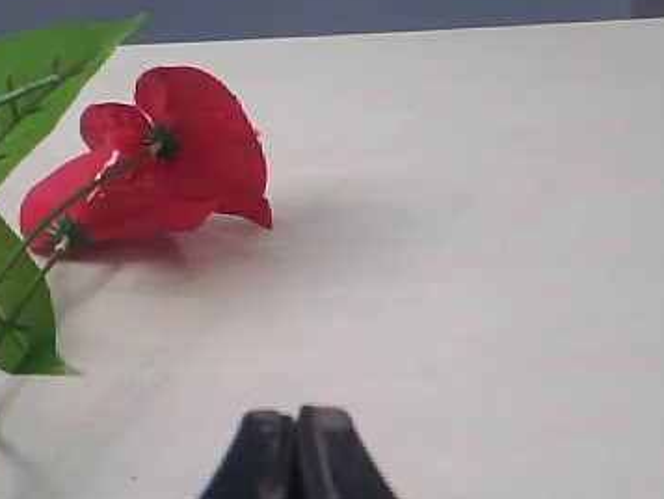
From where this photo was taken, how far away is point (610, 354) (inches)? About 15.8 in.
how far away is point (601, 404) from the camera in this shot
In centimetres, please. About 37.7 cm.
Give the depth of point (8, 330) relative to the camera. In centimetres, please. About 39.1 cm.
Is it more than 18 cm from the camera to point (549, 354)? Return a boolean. True
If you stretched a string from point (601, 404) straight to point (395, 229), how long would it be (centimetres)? About 14.5 cm.
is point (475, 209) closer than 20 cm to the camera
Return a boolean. False
